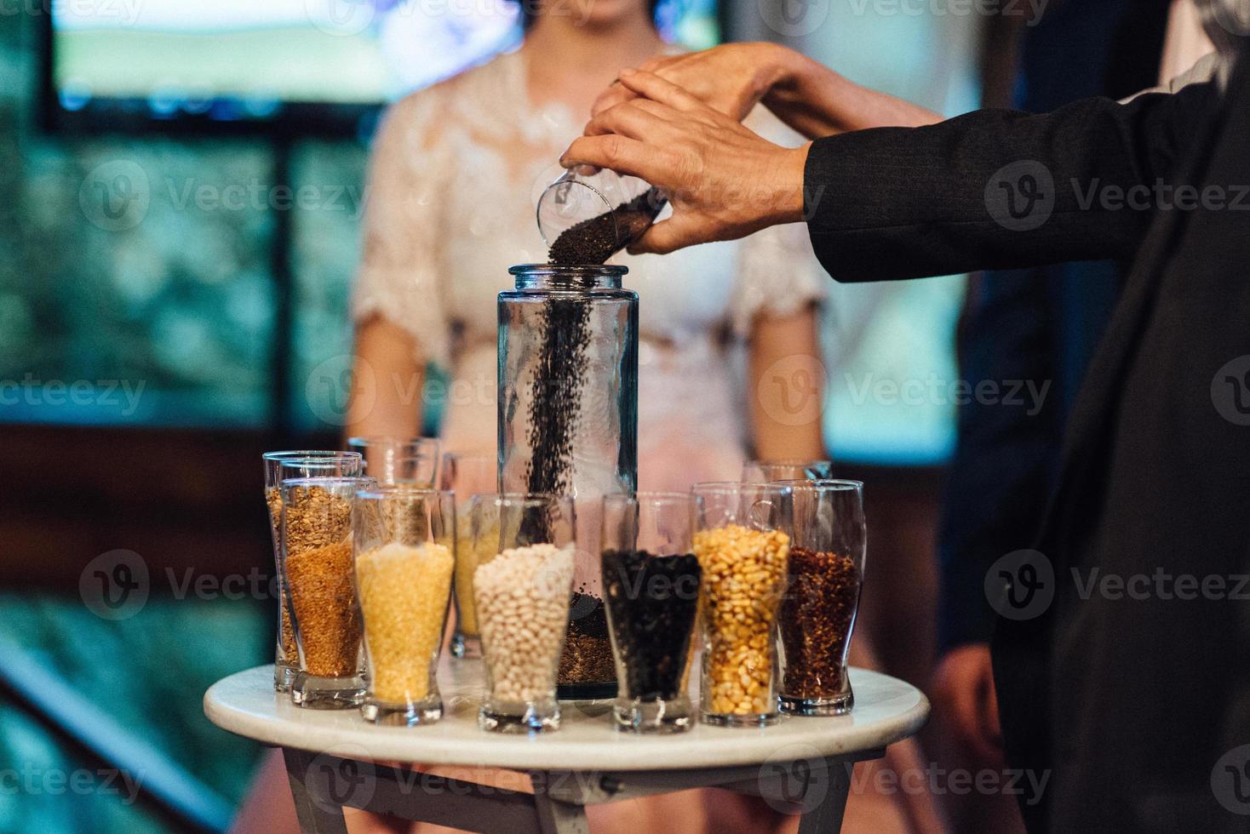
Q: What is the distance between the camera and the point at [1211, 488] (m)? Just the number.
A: 1.17
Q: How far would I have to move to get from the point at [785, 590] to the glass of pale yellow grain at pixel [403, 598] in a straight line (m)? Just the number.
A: 0.25
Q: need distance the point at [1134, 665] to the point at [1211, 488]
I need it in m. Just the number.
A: 0.11
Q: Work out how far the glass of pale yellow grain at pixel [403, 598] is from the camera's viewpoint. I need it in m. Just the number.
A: 1.30
